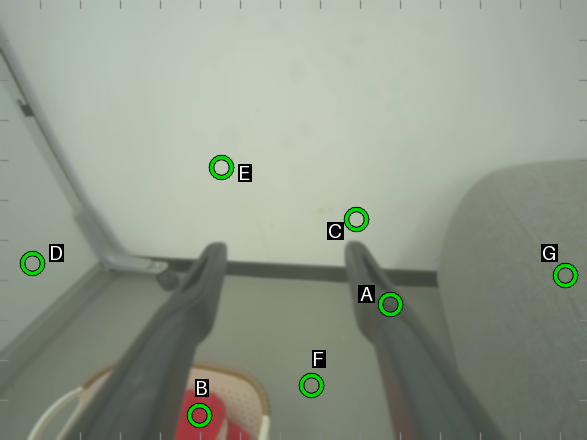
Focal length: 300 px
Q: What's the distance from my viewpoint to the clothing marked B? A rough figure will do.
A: Looks like 412 mm.
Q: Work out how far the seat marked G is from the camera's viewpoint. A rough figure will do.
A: Close to 243 mm.
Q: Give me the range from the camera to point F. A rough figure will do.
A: Estimated at 508 mm.
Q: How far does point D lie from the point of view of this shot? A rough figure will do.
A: 633 mm or so.
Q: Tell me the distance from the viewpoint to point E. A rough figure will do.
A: Point E sits about 621 mm away.
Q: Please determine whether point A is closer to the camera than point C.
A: Yes
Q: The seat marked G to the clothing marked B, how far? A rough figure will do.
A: 478 mm
